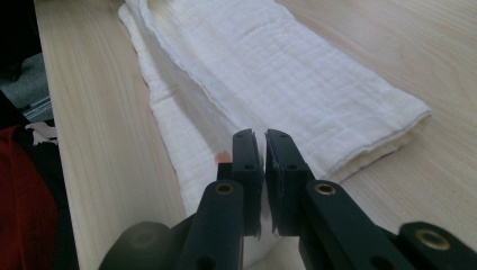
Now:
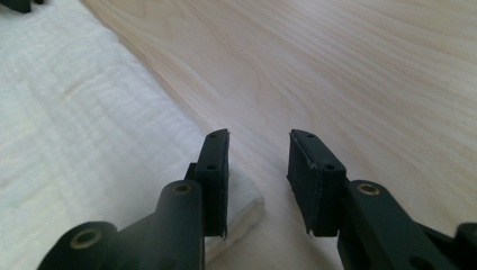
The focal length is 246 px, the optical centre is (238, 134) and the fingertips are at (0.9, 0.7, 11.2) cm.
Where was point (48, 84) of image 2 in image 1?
[228, 28]
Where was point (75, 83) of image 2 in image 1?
[253, 27]
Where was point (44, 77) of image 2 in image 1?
[223, 22]
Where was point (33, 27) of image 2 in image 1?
out of view
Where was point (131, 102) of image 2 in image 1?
[302, 44]
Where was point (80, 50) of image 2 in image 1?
[251, 6]
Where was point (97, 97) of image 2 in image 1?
[274, 37]
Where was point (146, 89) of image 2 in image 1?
[314, 35]
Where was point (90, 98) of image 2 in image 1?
[267, 38]
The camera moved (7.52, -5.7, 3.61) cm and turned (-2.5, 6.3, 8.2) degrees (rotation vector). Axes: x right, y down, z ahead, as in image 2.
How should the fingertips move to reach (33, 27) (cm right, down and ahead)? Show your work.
Same point in image 1: out of view, so can't triangulate
Depth by eye ≈ 19.7 cm
Right of the camera ≈ -16.6 cm
Down from the camera ≈ -8.7 cm
From the fingertips = (right, down, depth) − fingertips = (-16.6, -8.7, 19.7) − (0.9, 0.7, 11.2) = (-17.5, -9.4, 8.5) cm
Would closing now pinch that exact spot? no
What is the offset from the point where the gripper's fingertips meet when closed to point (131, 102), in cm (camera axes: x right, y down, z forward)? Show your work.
Same point in image 1: (302, 44)
Lens distortion: small
With the camera's turn undone = (302, 44) rotated by (2.5, -6.3, -8.2) degrees = (261, 27)
Shift in x = 261 − 131 = 130 px
Pixels from centre = 261 − 238 = 23 px
Depth = (focal length × move right − pixels from centre × move ahead) / shift = (246 × 7.52 − 23 × 3.61) / 130 = (1849.92 − 83.03) / 130 = 1766.89 / 130 = 13.6 cm
Right of the camera = (x − centre x) × depth / focal length = (131 − 238) × 13.6 / 246 = -5.9 cm
Down from the camera = (y − centre y) × depth / focal length = (102 − 134) × 13.6 / 246 = -1.8 cm
From the fingertips = (right, down, depth) − fingertips = (-5.9, -1.8, 13.6) − (0.9, 0.7, 11.2) = (-6.8, -2.5, 2.4) cm
Would closing now pinch that exact spot? no
